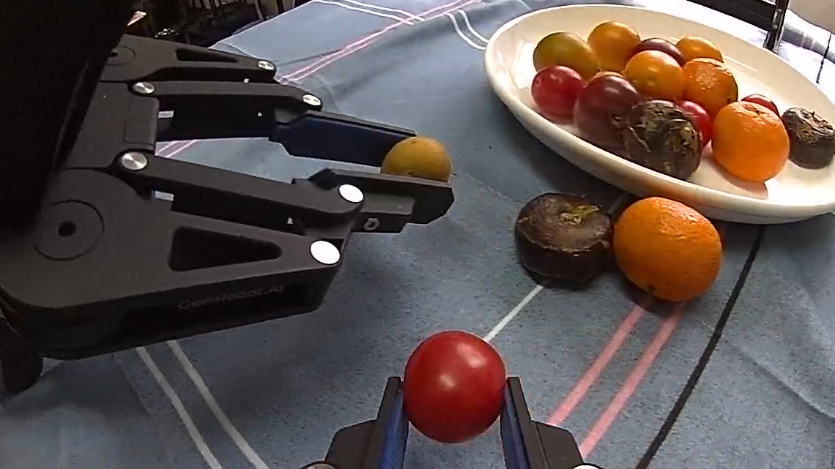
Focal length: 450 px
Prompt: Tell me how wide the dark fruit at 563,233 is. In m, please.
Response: Around 0.037 m.

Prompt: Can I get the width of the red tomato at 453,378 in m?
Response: Around 0.025 m.

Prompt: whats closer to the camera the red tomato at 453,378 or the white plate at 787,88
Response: The red tomato.

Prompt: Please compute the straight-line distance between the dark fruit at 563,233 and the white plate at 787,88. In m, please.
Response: Around 0.259 m.

